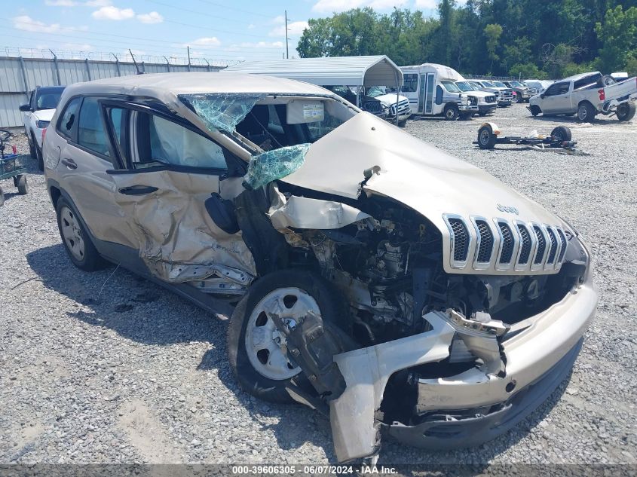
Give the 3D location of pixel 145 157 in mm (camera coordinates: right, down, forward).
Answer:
(-1478, -688, 4348)

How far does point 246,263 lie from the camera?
3965 mm

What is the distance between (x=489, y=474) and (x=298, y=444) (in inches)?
42.3

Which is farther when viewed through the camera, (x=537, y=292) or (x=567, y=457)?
(x=537, y=292)

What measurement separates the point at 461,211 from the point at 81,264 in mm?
4148

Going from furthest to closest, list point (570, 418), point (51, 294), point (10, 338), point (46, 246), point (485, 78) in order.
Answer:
point (485, 78)
point (46, 246)
point (51, 294)
point (10, 338)
point (570, 418)

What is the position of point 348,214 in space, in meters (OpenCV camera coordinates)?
(0.18, -0.15, 3.11)

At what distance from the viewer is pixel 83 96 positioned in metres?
5.14

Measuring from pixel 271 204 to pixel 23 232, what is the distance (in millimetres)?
5315

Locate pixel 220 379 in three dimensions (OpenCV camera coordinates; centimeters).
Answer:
(-69, 99, 360)

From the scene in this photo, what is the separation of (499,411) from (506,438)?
49cm

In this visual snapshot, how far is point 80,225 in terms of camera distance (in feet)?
17.0

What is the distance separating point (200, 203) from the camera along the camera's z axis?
4004 millimetres

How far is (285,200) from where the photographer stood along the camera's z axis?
3371 mm

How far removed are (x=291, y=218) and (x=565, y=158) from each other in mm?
12251

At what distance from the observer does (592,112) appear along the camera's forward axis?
22703mm

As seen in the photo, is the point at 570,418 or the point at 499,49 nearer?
the point at 570,418

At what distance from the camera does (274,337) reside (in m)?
3.42

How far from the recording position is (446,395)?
2.64 meters

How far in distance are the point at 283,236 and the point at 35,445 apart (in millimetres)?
1977

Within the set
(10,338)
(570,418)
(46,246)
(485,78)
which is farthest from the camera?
(485,78)

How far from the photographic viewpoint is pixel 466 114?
2569cm

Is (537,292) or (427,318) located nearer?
(427,318)
